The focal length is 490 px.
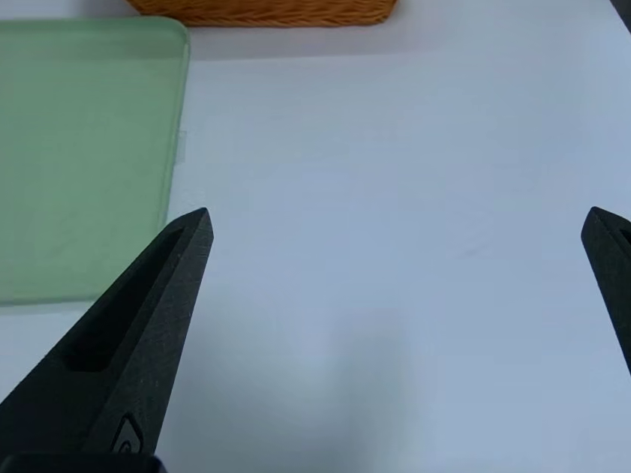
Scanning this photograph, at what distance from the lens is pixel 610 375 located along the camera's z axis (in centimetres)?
26.4

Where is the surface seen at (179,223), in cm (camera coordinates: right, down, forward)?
(-3.0, -0.3, 11.3)

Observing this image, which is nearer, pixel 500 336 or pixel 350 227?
pixel 500 336

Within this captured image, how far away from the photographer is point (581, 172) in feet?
1.122

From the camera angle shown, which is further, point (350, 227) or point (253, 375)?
point (350, 227)

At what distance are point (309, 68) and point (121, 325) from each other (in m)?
0.357

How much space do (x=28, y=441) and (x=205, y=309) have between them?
0.234m

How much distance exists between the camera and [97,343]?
8.4 cm

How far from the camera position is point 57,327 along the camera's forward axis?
29.3 cm

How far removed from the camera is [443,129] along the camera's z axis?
1.208 ft

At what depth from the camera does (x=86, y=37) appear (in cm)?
43.2

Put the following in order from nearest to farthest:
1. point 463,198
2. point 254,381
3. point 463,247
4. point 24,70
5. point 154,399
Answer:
point 154,399, point 254,381, point 463,247, point 463,198, point 24,70

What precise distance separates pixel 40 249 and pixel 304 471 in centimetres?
21.5

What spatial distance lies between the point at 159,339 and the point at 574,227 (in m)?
0.307

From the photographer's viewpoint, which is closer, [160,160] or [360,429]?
[360,429]

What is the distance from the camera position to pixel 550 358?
271 millimetres

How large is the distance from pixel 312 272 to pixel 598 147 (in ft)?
0.787

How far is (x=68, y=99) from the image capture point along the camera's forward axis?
39.2cm

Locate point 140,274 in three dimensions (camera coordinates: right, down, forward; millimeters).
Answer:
(-33, 7, 96)

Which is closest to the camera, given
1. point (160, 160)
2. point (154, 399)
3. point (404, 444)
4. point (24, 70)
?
point (154, 399)

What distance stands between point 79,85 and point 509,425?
394mm

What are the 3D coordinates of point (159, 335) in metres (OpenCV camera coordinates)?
(-0.028, 0.018, 0.090)

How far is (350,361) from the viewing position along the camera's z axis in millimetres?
275
